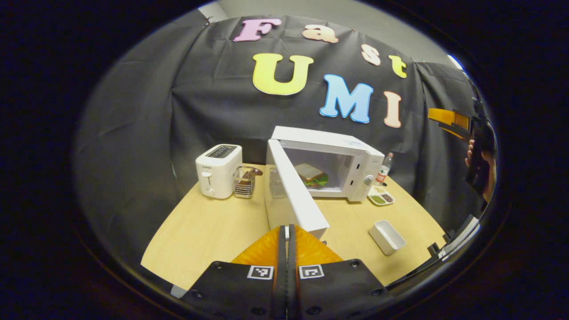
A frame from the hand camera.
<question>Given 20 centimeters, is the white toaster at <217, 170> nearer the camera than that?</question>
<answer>nope</answer>
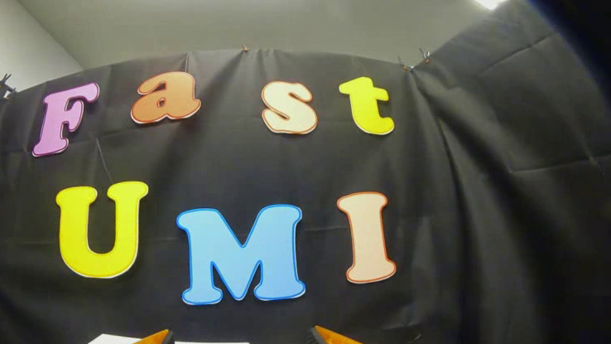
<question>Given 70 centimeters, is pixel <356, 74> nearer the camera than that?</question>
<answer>nope</answer>
